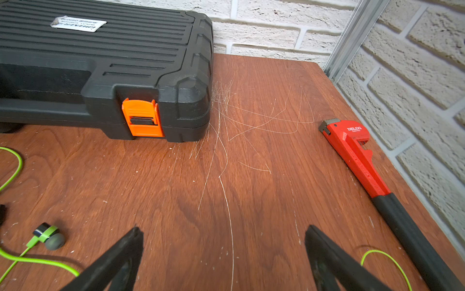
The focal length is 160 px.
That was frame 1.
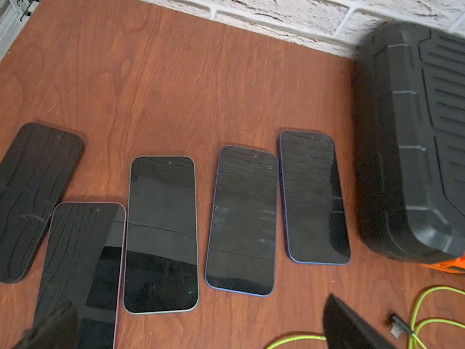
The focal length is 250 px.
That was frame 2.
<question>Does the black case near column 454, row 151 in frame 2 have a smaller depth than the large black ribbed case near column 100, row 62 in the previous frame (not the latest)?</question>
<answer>No.</answer>
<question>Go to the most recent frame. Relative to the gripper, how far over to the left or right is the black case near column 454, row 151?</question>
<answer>Right by 257 millimeters.</answer>
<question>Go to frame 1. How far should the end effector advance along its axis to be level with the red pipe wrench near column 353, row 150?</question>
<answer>~140 millimeters.</answer>
